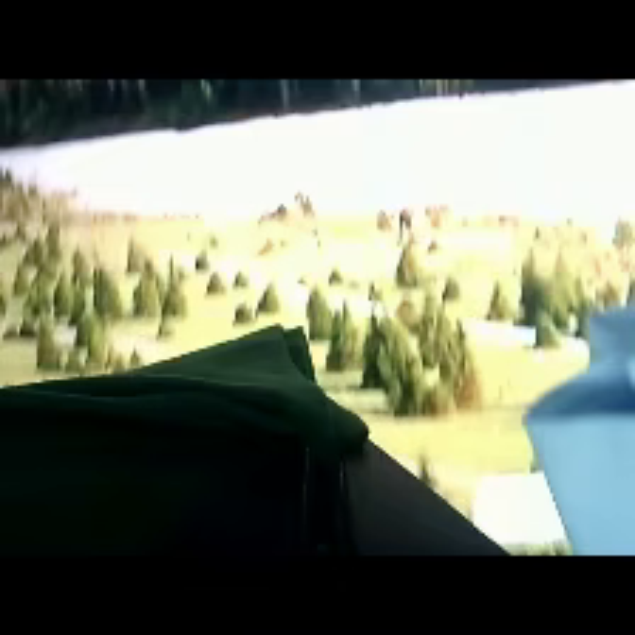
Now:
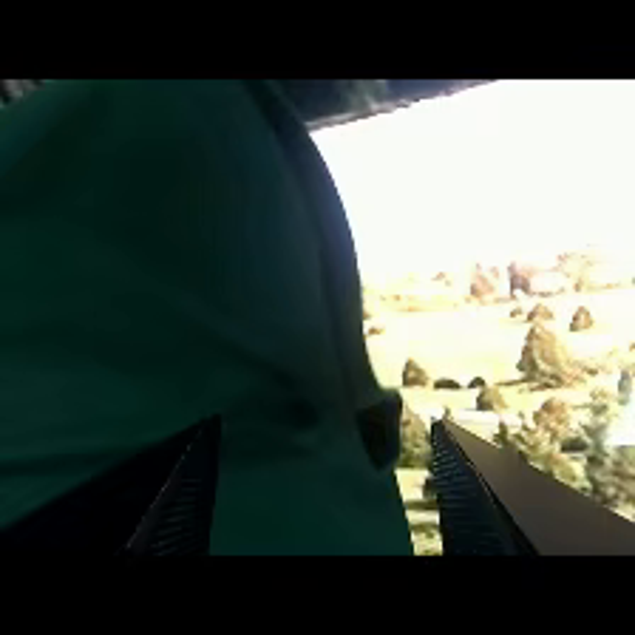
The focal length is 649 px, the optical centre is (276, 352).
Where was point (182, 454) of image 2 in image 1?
on the gripper
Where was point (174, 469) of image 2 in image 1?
on the gripper
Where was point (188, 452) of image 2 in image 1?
on the gripper
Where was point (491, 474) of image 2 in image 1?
on the gripper
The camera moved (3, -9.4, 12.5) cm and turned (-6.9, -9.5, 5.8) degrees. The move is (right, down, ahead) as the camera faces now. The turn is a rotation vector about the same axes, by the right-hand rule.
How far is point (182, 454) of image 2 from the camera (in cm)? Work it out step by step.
Same point in image 1: it moves with the camera, so can't triangulate
Depth by eye ≈ 14.9 cm
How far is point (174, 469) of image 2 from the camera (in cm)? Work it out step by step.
Same point in image 1: it moves with the camera, so can't triangulate
Depth by eye ≈ 14.5 cm
